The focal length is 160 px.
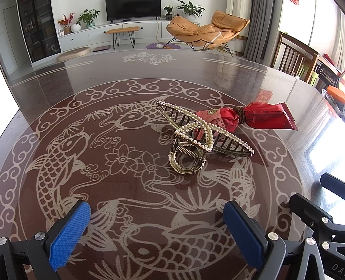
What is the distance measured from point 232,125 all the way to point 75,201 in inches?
6.38

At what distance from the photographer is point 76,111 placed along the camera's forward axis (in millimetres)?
184

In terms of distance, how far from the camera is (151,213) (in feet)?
0.36

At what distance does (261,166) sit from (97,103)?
21.6cm

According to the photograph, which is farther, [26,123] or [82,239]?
[26,123]

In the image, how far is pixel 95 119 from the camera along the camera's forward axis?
0.17 meters

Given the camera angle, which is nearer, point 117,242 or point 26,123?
point 117,242

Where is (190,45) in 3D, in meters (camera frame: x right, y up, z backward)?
(0.224, 1.062, -1.546)

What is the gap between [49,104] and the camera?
0.652 ft

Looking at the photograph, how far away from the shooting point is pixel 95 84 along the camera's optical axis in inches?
9.30

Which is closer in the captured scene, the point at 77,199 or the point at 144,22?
the point at 77,199

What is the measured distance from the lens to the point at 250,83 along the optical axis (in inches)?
11.37

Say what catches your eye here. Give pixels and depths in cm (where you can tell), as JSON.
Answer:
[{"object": "pearl-edged metal hair clip", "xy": [200, 139]}, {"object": "red snack packet", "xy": [250, 117], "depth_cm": 15.4}]

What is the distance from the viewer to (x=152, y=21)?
6.574 feet

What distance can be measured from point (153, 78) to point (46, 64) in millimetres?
3281

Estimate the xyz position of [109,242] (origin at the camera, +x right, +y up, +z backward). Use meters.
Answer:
(-0.044, -0.073, -0.090)

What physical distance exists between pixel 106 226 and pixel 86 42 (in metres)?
3.02

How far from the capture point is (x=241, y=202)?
0.396ft
